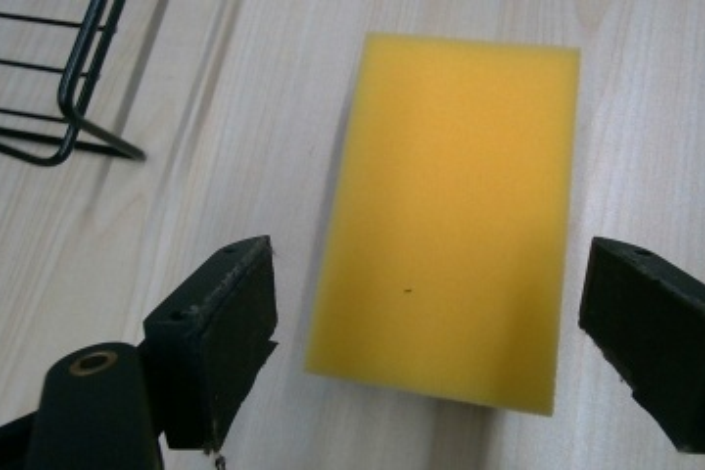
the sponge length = 109 mm
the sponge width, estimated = 68 mm
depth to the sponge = 124 mm
